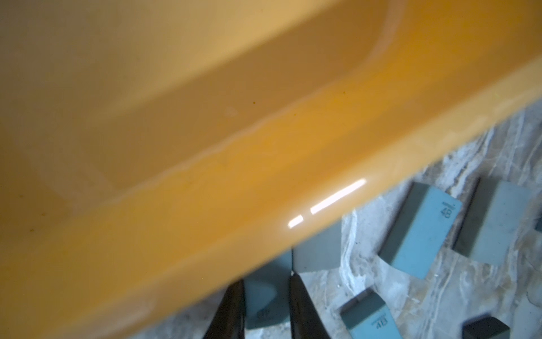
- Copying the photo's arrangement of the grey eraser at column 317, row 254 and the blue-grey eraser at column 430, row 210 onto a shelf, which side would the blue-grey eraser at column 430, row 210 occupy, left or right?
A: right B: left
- A
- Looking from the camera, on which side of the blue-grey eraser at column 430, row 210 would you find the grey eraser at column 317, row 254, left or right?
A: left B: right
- A
